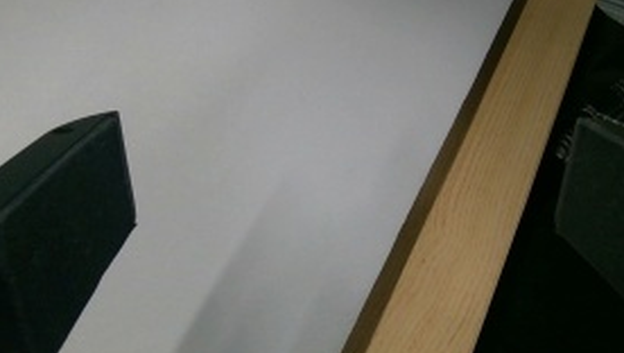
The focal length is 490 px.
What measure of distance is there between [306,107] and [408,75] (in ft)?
0.133

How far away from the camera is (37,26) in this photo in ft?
0.605

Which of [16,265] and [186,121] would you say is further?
[186,121]

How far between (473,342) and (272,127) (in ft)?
0.304

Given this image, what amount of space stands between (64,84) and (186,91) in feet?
0.141

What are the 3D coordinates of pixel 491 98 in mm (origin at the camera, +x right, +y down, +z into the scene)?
(73, -32, 197)

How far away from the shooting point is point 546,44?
21.4 cm

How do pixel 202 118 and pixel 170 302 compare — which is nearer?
pixel 170 302

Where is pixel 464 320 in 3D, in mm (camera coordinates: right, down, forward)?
(47, 44, 155)

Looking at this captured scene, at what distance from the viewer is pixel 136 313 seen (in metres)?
0.133

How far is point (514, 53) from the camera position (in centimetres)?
21.1

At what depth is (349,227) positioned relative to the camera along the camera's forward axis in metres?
0.148

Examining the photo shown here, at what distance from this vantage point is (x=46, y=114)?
16.4 cm

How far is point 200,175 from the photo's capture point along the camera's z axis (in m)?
0.155

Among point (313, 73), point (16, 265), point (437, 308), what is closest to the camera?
point (16, 265)

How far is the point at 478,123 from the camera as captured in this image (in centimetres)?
19.1

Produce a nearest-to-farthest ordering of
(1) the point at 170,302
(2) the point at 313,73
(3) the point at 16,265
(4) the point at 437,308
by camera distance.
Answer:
(3) the point at 16,265
(1) the point at 170,302
(4) the point at 437,308
(2) the point at 313,73

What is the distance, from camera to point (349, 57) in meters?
0.183

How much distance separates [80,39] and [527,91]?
0.178 m

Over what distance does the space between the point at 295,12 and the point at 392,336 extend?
0.126 m

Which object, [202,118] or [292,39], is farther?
[292,39]

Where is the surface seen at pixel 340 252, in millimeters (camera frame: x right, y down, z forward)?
(8, 22, 144)

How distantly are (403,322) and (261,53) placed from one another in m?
0.107
